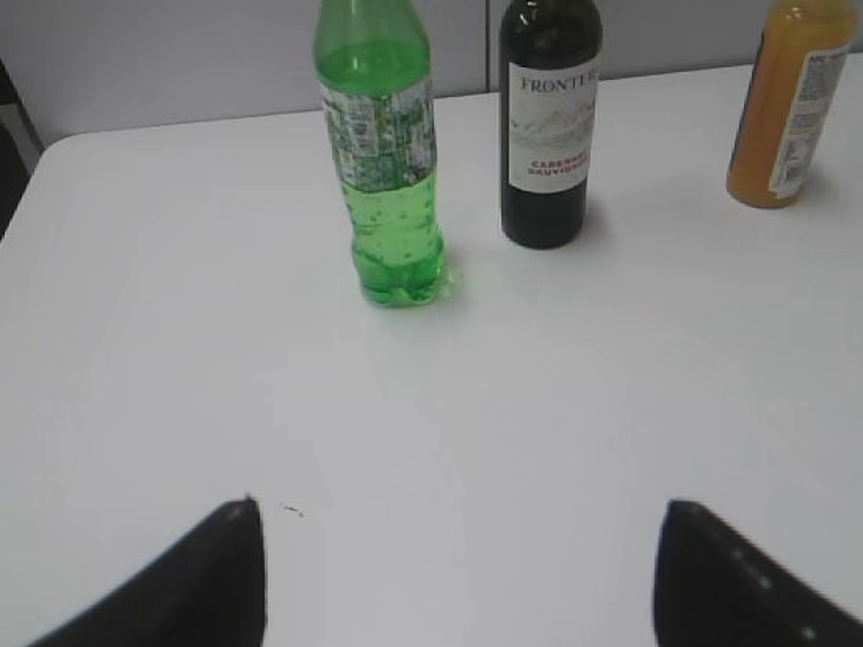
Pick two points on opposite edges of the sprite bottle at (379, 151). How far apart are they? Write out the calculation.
Real span ≈ 5.8 cm
Endpoints: (333, 155), (436, 148)
Span in pixels = sqrt((436 - 333)^2 + (155 - 148)^2) = 103 px
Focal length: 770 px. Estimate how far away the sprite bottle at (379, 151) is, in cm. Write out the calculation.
Depth = focal length * real span / span in pixels = 770 * 5.8 / 103 = 43.4 cm
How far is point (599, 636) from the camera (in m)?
0.354
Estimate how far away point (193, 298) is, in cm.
52.4
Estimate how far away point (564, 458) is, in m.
0.422
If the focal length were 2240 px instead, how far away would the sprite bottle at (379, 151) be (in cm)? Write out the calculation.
Depth = focal length * real span / span in pixels = 2240 * 5.8 / 103 = 126.1 cm
